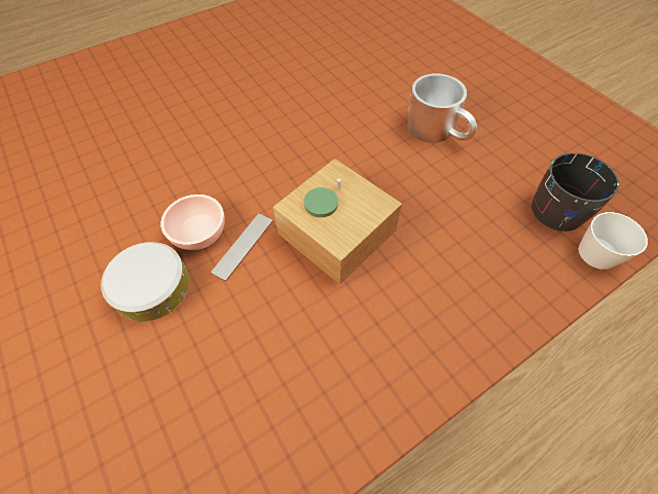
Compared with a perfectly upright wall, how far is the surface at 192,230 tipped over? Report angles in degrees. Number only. 90
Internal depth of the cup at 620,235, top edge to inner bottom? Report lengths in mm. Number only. 40
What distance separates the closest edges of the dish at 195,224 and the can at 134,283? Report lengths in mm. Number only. 8
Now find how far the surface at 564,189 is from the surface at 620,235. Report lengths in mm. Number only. 87
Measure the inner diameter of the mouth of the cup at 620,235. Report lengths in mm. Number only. 55
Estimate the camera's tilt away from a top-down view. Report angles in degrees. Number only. 33
